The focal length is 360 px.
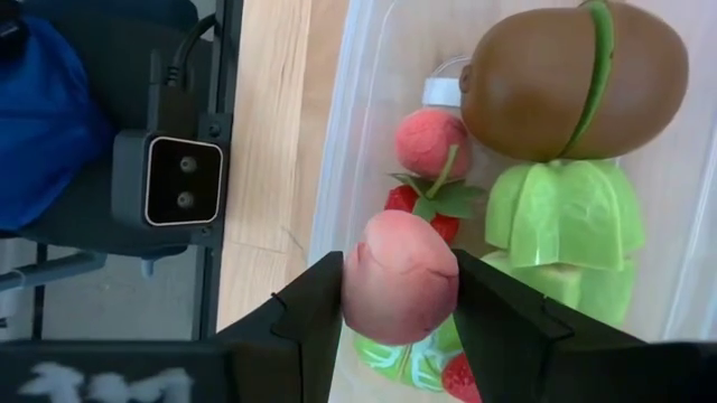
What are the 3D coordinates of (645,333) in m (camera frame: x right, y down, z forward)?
(0.114, 0.052, 0.143)

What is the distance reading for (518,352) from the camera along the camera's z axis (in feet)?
0.216

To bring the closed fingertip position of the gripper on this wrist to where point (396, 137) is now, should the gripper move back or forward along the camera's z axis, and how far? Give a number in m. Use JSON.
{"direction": "forward", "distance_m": 0.041}

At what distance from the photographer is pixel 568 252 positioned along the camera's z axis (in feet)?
0.355

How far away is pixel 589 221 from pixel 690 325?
0.260ft

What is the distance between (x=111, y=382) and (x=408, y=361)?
0.113 m

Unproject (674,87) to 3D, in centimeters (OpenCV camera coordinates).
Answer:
(9.2, -3.4, 10.5)

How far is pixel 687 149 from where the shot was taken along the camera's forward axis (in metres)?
0.136

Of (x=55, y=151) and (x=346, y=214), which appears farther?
(x=55, y=151)

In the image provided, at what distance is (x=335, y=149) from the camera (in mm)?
187

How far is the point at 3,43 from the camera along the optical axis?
18.99 inches

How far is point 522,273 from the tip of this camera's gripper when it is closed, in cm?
4.2

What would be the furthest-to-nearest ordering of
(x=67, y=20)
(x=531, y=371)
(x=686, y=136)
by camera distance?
(x=67, y=20) > (x=686, y=136) > (x=531, y=371)

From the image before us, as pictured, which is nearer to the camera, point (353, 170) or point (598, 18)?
point (598, 18)

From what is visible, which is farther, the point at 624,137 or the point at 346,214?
the point at 346,214

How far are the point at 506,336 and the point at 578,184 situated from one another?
0.063 metres

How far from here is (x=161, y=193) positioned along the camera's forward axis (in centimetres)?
17.2

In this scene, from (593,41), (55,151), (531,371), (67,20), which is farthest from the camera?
(67,20)

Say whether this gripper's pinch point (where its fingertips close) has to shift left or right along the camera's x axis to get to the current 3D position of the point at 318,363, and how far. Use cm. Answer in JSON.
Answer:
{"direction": "left", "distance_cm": 1.9}

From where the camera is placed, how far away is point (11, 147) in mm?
511

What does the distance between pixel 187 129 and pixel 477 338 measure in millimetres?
174

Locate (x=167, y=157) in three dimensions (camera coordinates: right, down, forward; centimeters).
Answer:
(-9.2, -2.2, 17.2)

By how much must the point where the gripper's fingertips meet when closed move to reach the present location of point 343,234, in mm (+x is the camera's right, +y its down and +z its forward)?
(-19, -2, 78)

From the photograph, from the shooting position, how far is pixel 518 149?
119 millimetres

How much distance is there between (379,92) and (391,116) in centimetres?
1.4

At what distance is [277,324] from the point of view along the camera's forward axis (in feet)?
0.206

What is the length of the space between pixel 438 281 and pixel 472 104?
0.066 metres
